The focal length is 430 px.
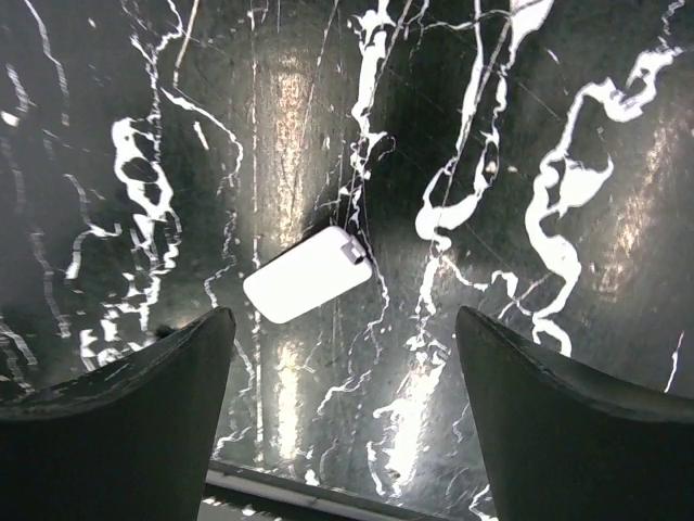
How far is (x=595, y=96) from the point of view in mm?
134

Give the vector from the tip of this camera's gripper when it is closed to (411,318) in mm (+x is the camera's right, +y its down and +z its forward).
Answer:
(28, 4, 37)

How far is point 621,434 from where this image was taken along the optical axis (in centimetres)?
6.1

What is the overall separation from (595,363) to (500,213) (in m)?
0.08

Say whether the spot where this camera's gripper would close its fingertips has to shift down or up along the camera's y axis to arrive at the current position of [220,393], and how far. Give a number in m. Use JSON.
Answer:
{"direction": "down", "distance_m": 0.022}

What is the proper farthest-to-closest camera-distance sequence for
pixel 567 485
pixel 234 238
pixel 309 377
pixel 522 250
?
pixel 309 377 → pixel 234 238 → pixel 522 250 → pixel 567 485

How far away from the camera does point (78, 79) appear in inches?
6.61

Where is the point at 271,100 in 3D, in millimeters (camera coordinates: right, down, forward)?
(-29, -61, 156)

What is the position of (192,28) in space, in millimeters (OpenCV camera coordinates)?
(-57, -84, 150)

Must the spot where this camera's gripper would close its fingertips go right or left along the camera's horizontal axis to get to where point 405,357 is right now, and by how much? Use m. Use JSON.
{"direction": "right", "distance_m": 0.027}

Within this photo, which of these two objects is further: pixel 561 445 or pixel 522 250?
pixel 522 250

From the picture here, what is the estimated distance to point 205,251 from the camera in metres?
0.19

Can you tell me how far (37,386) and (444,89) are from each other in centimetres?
29.8

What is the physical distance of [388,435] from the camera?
0.729ft

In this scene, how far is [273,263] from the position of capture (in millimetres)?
185

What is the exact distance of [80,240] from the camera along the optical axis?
0.674 feet

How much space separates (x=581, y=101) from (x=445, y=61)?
4.6cm

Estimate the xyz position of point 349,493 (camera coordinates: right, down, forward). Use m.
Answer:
(-0.001, 0.136, 0.251)

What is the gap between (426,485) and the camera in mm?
234

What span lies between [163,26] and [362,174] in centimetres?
8.9

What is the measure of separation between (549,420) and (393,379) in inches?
4.92

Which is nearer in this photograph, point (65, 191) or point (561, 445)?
point (561, 445)

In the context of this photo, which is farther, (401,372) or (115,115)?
(401,372)

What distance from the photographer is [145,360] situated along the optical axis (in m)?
0.10

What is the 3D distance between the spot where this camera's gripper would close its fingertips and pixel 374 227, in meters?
0.04

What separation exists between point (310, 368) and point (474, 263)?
0.318 feet

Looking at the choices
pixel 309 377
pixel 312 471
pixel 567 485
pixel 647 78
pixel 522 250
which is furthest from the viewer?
pixel 312 471
